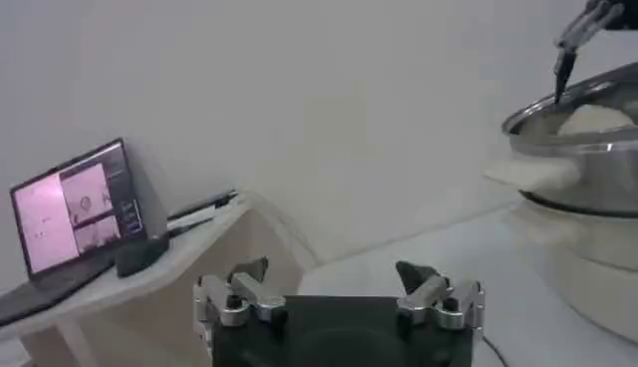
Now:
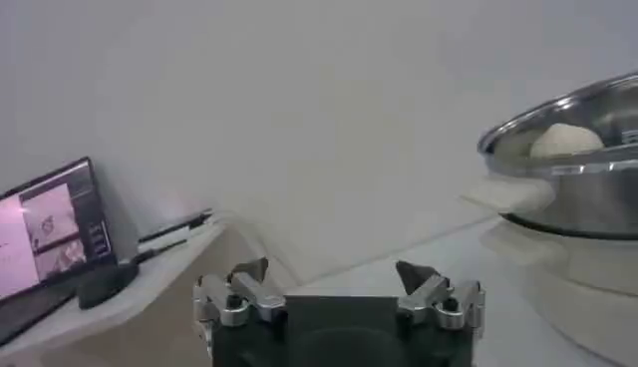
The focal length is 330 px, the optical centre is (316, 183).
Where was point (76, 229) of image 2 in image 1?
[111, 207]
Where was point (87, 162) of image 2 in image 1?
[120, 143]
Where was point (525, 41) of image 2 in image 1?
[558, 20]
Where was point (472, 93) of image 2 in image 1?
[498, 75]
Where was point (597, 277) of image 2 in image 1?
[619, 256]
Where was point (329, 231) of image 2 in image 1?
[349, 213]
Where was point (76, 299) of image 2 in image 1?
[114, 268]
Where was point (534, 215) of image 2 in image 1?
[557, 195]
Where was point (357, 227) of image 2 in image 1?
[377, 210]
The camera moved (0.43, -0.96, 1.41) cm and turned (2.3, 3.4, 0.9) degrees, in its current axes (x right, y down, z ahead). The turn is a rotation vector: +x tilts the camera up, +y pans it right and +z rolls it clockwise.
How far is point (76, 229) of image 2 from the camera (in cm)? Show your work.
Same point in image 1: (111, 207)
Lens distortion: small
Without the rotation = (111, 207) rotated by (-2.3, -3.4, -0.9) degrees = (82, 225)
Shift in x = 82 - 76 = 6 px, too small to triangulate
Estimated depth ≈ 74.2 cm
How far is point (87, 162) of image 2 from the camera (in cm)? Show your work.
Same point in image 1: (120, 143)
Lens distortion: small
Without the rotation = (120, 143) rotated by (-2.3, -3.4, -0.9) degrees = (93, 158)
Shift in x = 93 - 87 = 6 px, too small to triangulate
Estimated depth ≈ 75.0 cm
